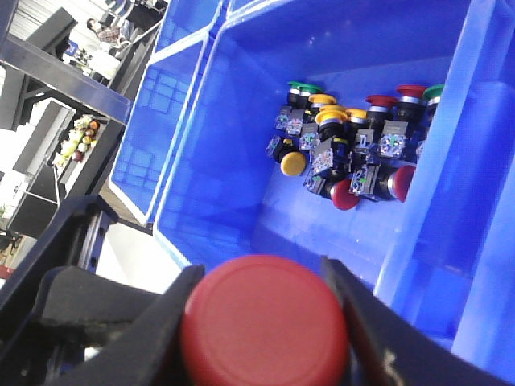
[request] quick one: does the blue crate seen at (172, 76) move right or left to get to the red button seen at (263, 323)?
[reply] Right.
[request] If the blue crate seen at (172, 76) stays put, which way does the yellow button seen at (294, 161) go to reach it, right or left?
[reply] Left.
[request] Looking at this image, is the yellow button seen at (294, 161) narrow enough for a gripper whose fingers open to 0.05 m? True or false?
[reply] True.
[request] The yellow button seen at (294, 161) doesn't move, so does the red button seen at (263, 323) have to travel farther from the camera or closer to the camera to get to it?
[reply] Farther.
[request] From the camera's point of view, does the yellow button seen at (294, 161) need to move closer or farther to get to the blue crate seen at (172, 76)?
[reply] Farther.
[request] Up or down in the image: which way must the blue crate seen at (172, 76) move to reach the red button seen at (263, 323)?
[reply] Down.
